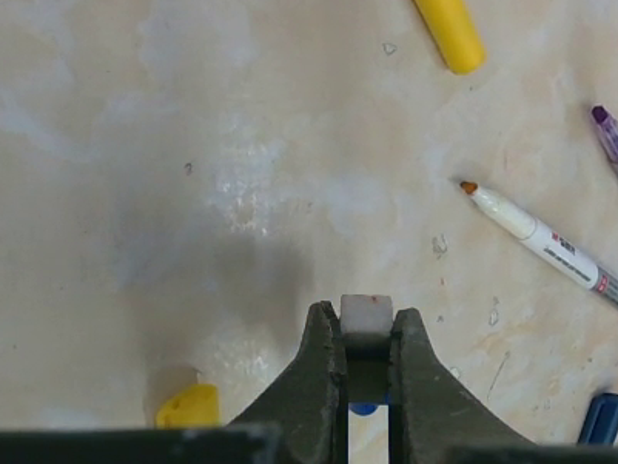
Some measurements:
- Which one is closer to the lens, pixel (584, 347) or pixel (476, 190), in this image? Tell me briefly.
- The closer one is pixel (476, 190).
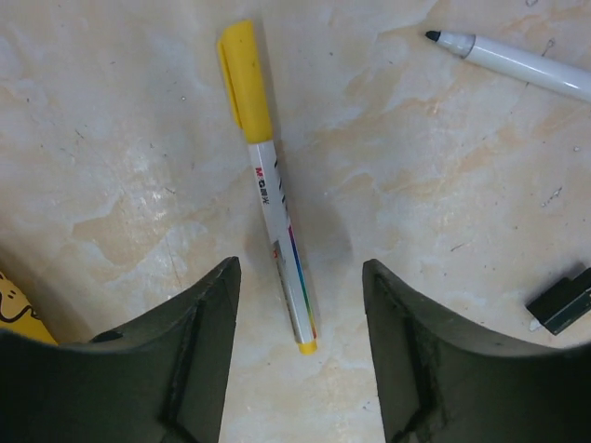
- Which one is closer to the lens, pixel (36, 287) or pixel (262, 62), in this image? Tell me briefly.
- The closer one is pixel (262, 62).
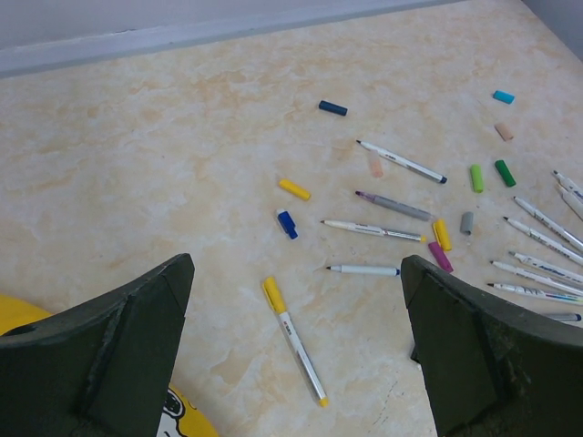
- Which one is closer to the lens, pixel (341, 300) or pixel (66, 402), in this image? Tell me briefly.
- The closer one is pixel (66, 402).
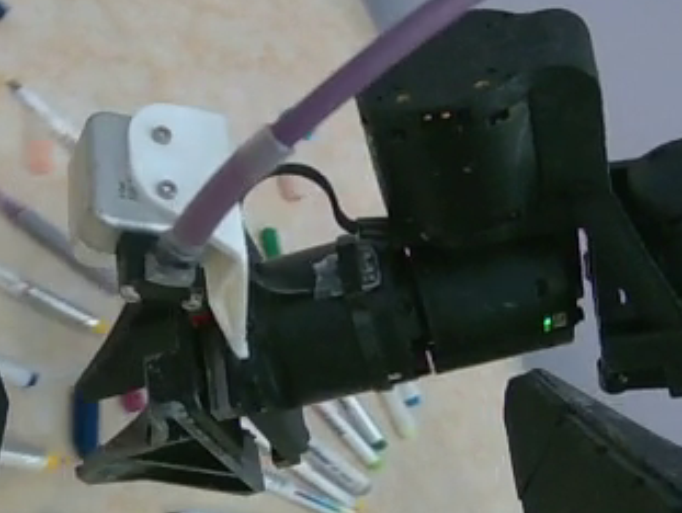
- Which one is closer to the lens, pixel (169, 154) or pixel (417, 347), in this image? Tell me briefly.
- The closer one is pixel (169, 154).
